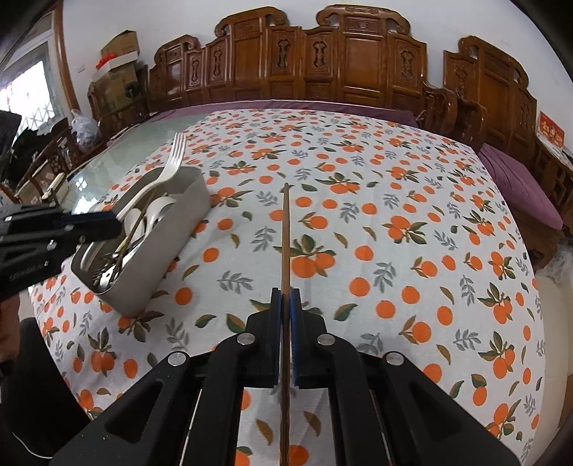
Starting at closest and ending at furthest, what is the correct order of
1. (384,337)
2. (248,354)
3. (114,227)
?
(248,354) → (114,227) → (384,337)

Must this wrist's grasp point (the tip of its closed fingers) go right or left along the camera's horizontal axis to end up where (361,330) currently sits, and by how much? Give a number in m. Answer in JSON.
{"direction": "right", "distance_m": 0.066}

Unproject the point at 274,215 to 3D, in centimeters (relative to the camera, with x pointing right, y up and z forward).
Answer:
(-1.4, 3.3, 27.6)

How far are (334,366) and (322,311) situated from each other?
0.429 feet

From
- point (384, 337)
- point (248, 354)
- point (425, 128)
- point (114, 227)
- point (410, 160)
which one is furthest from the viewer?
point (425, 128)

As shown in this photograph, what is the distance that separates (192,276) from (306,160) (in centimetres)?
26.6

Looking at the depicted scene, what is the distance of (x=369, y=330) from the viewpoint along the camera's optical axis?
0.174 m

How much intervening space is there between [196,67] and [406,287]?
1816 mm

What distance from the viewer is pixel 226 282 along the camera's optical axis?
0.218m

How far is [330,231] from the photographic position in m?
0.253

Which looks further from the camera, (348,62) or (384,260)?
(348,62)

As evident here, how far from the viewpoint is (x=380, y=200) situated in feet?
0.930

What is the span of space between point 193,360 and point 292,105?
1185 mm

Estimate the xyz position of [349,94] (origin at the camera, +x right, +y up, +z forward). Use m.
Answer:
(0.351, 0.803, 0.970)

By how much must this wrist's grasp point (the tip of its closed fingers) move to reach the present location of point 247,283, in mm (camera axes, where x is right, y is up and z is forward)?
(-39, -5, 87)

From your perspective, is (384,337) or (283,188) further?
(283,188)

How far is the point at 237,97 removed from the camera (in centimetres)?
120.6

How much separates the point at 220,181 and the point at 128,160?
0.420 meters

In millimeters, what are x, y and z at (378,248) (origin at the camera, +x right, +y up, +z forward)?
(104, -7, 231)

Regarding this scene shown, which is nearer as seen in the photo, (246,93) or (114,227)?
(114,227)

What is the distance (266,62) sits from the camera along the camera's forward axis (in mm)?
1012

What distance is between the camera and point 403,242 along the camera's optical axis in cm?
23.4

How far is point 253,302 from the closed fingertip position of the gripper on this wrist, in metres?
0.082

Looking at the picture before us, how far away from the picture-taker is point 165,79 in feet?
4.181

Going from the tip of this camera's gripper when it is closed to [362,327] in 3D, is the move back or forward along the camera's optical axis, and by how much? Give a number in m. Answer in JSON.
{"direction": "forward", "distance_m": 0.047}

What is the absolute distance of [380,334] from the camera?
170mm

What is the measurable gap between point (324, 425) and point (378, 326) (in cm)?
9.9
